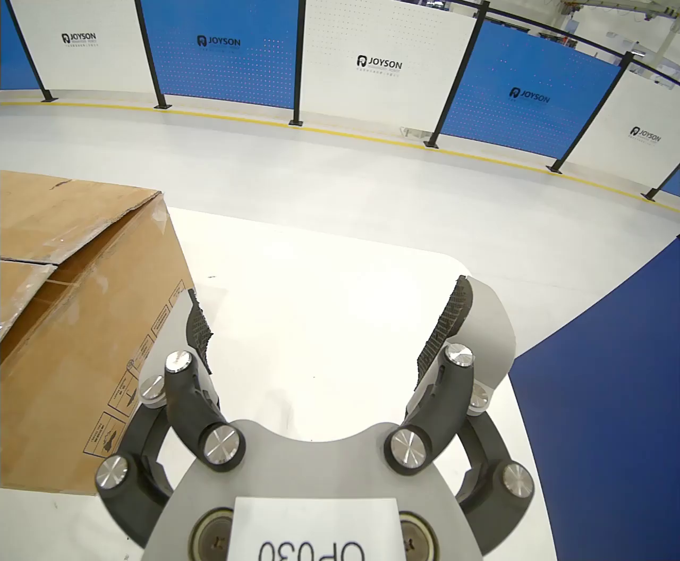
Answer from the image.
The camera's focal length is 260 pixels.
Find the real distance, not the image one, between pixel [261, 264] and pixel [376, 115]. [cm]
about 266.9 cm
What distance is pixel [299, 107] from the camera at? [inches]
about 98.0 in
